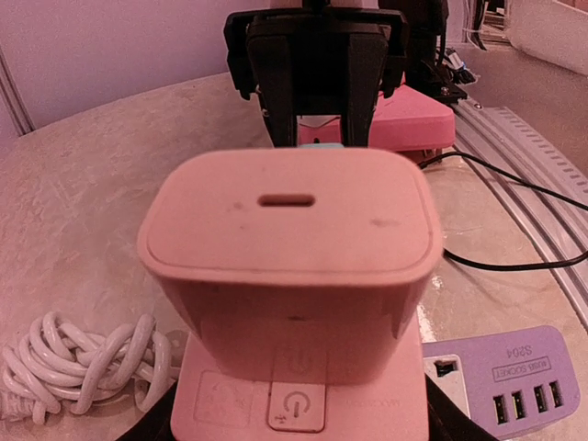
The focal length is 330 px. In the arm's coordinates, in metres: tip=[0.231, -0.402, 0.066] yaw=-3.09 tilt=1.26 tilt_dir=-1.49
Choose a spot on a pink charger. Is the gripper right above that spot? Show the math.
Pink charger: at (295, 256)
Going straight down, the gripper lands at: (298, 381)
Error right in the picture ≈ 0.008 m
Error up in the picture ≈ -0.005 m (measured in the arm's xy plane; from this camera angle, the point appears above the landing spot)
Picture right, in the arm's axes = (cos(yaw), sin(yaw)) = (cos(-3.09), sin(-3.09)) = (-0.999, -0.052)
Picture up, in the arm's axes = (-sin(yaw), cos(yaw)) = (0.052, -0.999)
Move = error right * picture right + error up * picture up = 0.008 * (-0.999, -0.052) + (-0.005) * (0.052, -0.999) = (-0.008, 0.005) m
Target = tip + move = (0.231, -0.402) + (-0.008, 0.005) = (0.223, -0.397) m
Length of the move = sqrt((-0.008)^2 + 0.005^2) = 0.009 m
Lined up (within 0.02 m)? 0.009 < 0.02, so yes
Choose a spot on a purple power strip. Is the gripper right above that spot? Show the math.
Purple power strip: at (519, 377)
Going straight down, the gripper lands at: (298, 381)
Error right in the picture ≈ 0.094 m
Error up in the picture ≈ -0.004 m
Picture right, in the arm's axes = (cos(yaw), sin(yaw)) = (cos(-3.09), sin(-3.09)) = (-0.999, -0.052)
Picture up, in the arm's axes = (-sin(yaw), cos(yaw)) = (0.052, -0.999)
Move = error right * picture right + error up * picture up = 0.094 * (-0.999, -0.052) + (-0.004) * (0.052, -0.999) = (-0.094, -0.001) m
Target = tip + move = (0.231, -0.402) + (-0.094, -0.001) = (0.137, -0.403) m
Length of the move = sqrt((-0.094)^2 + (-0.001)^2) = 0.094 m
Lined up (within 0.02 m)? 0.094 >= 0.02, so no
